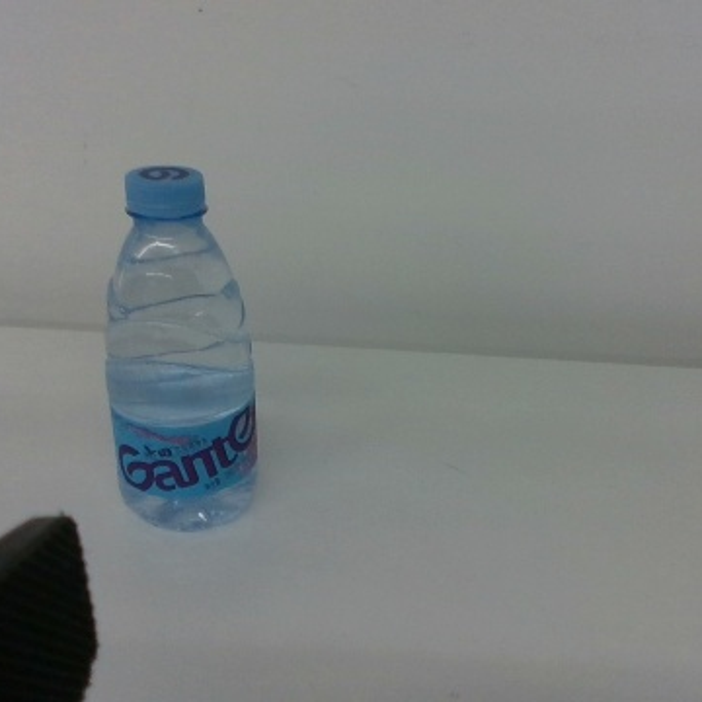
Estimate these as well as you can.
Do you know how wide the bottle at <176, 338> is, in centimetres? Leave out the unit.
6.3
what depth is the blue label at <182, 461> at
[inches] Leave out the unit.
16.1
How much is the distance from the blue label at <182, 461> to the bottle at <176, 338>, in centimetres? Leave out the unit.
6.0
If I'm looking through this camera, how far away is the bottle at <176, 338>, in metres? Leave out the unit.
0.391
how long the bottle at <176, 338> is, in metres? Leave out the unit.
0.171
